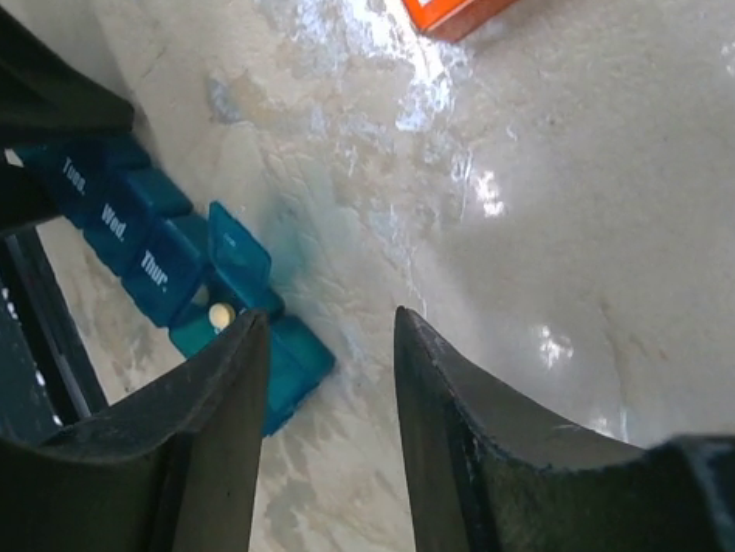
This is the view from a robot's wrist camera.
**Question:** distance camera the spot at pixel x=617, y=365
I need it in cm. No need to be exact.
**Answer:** Roughly 18 centimeters

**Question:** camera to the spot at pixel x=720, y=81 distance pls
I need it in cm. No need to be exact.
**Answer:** Roughly 15 centimeters

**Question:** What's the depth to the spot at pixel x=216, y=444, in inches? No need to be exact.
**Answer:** Roughly 3 inches

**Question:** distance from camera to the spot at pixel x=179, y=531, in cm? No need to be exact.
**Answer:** Roughly 7 centimeters

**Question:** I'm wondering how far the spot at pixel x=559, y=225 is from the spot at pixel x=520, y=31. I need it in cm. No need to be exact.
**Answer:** Roughly 6 centimeters

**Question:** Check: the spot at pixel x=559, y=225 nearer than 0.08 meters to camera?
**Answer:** No

